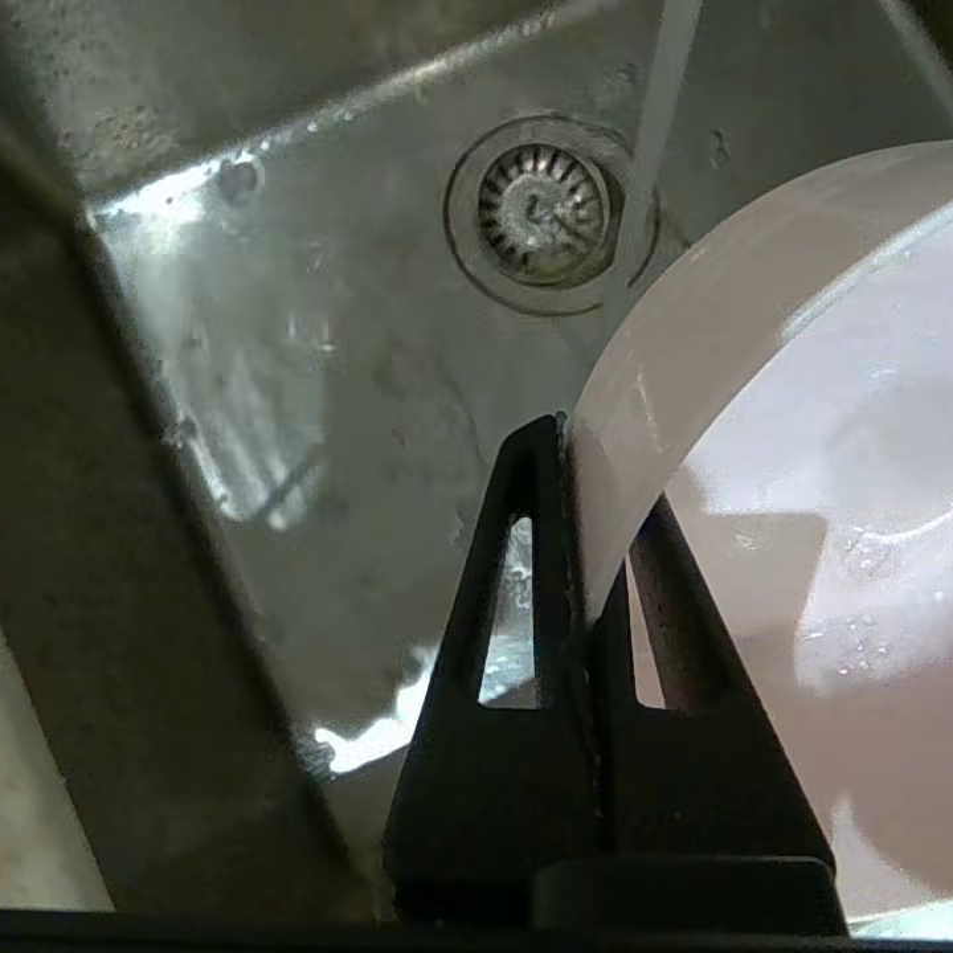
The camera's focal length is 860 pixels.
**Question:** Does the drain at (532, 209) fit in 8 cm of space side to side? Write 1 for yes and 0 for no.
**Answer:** 0

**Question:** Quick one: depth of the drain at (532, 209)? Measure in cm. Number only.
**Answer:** 48.3

